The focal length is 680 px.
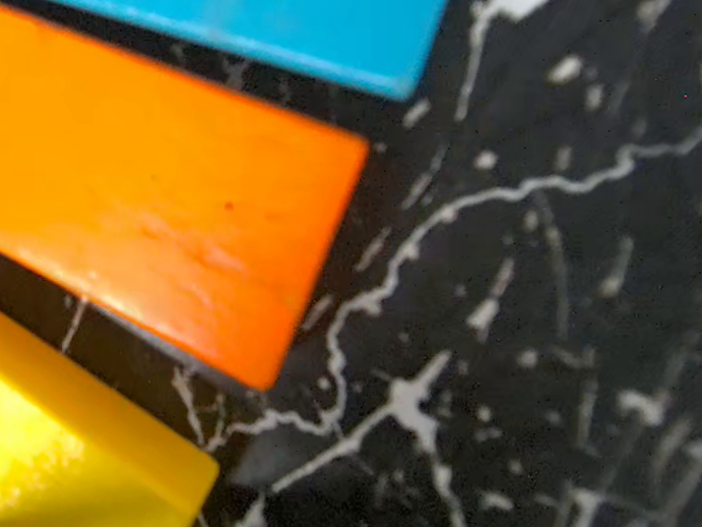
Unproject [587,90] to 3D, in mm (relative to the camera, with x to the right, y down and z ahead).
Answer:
(24, -18, 88)

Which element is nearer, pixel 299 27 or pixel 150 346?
pixel 299 27

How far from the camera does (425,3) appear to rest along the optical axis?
0.239ft

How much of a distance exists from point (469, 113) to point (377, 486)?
1.75 inches

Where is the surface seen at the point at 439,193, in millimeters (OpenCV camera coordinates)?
(9, -8, 91)

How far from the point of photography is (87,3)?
0.245 ft

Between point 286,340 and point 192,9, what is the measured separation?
3.6 centimetres

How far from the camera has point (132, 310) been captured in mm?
80

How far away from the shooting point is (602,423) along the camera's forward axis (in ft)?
0.307

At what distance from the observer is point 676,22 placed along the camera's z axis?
3.41 inches

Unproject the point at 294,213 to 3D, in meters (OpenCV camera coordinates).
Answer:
(-0.006, -0.005, 0.077)

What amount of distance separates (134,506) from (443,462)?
38 mm

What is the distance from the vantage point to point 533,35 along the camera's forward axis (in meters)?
0.087

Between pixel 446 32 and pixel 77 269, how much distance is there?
5.1 cm

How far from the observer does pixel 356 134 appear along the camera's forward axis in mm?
90

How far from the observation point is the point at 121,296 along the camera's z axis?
0.080 metres

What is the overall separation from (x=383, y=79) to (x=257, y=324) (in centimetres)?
2.8

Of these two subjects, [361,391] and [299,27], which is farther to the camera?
[361,391]

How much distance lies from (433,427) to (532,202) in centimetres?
2.8

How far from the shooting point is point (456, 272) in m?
0.092
